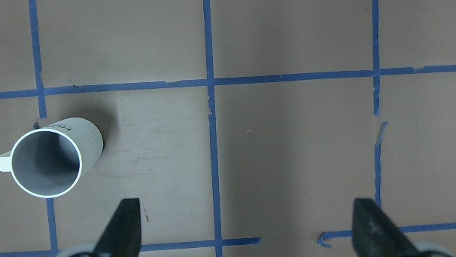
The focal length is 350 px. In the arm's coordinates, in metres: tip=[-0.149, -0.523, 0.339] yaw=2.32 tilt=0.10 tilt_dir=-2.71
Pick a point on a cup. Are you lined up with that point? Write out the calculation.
Cup: at (47, 161)
Where the gripper would land: (221, 117)
Error right in the picture: about -0.237 m
Error up in the picture: about -0.052 m
Picture right, in the arm's axes = (cos(yaw), sin(yaw)) = (cos(2.32), sin(2.32)) = (-0.681, 0.732)
Picture up, in the arm's axes = (-sin(yaw), cos(yaw)) = (-0.732, -0.681)
Move = error right * picture right + error up * picture up = -0.237 * (-0.681, 0.732) + (-0.052) * (-0.732, -0.681) = (0.199, -0.138) m
Goal = tip + move = (-0.149, -0.523) + (0.199, -0.138) = (0.050, -0.661) m
Distance to move = sqrt(0.199^2 + (-0.138)^2) = 0.242 m
Lined up (within 0.02 m)? 0.242 >= 0.02, so no
